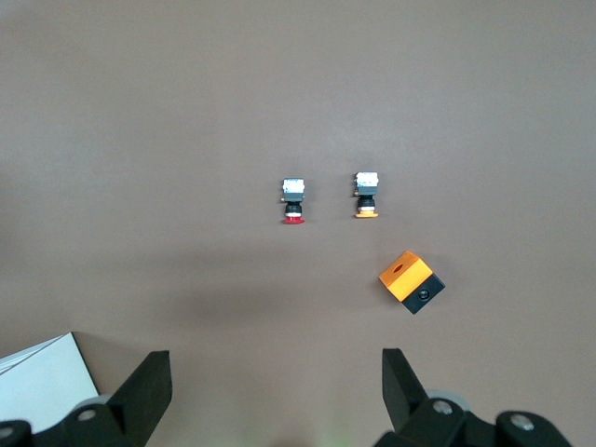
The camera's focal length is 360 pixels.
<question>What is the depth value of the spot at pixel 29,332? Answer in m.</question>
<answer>0.682</answer>
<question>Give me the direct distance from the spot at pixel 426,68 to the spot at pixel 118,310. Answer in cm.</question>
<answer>70.8</answer>
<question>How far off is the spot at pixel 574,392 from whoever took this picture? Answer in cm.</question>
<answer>67.8</answer>
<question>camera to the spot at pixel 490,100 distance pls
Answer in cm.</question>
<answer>61.8</answer>
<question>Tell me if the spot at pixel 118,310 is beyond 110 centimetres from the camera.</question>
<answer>no</answer>
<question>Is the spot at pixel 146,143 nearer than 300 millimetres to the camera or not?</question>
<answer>no</answer>
